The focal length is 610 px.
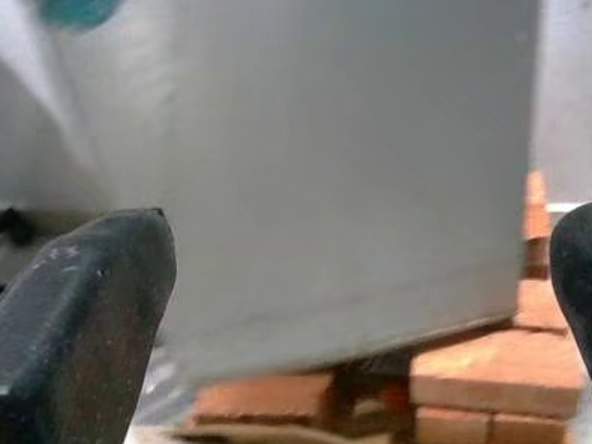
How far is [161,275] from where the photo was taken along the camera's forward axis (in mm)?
99

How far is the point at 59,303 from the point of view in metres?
0.068

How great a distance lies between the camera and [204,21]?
570 millimetres

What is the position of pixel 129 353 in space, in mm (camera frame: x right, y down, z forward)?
(-23, 18, 84)

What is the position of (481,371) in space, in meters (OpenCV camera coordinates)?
(0.239, 0.191, 0.770)

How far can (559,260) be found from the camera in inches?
3.78

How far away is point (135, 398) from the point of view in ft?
0.291

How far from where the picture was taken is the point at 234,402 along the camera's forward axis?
93.8 centimetres

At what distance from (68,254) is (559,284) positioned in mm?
75

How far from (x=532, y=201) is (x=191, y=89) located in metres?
0.633

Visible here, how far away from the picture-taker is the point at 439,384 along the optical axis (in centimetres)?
78.1

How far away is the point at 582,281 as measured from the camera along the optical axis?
8.8cm

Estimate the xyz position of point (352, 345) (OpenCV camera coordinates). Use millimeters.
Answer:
(78, 169, 833)

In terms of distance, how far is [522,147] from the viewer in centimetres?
64.7

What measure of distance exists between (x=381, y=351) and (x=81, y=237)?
79.2cm
